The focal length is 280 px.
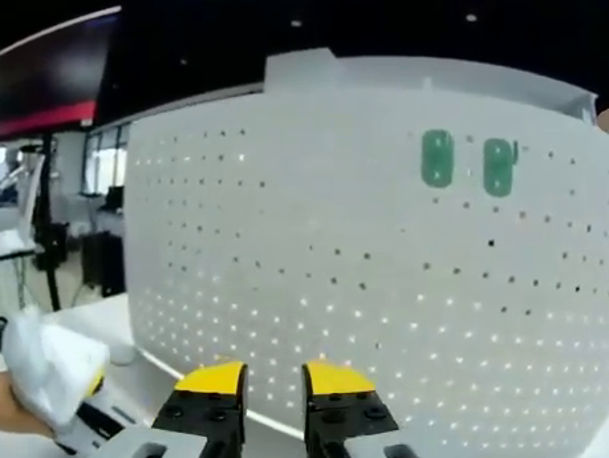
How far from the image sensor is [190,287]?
0.308 meters

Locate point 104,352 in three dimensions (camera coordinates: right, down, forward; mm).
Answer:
(-139, 89, 148)

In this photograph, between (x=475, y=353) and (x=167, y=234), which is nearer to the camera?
(x=475, y=353)

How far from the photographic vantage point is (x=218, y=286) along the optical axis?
11.37 inches

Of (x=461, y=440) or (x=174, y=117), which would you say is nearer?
(x=461, y=440)

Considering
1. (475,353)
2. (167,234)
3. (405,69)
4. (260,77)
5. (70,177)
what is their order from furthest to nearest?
(70,177)
(260,77)
(405,69)
(167,234)
(475,353)

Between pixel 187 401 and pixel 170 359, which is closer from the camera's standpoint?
pixel 187 401

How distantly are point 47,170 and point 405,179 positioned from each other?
3.057ft

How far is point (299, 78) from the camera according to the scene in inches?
107.06

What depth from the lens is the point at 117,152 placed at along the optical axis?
4133 mm

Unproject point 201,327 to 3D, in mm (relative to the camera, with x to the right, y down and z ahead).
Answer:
(-123, 119, 308)

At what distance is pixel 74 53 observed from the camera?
43.1cm

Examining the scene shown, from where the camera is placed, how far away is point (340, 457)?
0.164ft

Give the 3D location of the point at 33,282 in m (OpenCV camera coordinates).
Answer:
(-2.967, 0.592, 1.984)

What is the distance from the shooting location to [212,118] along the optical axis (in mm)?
273

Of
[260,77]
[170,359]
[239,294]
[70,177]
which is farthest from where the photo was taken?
[70,177]

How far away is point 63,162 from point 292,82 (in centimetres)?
442.8

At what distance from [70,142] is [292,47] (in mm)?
4474

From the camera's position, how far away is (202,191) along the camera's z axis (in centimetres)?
28.6

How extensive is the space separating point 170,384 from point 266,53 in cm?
333.4

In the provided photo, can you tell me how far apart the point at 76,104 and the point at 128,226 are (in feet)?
1.380

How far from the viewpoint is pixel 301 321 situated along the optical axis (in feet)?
0.833

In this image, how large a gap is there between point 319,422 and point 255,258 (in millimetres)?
211
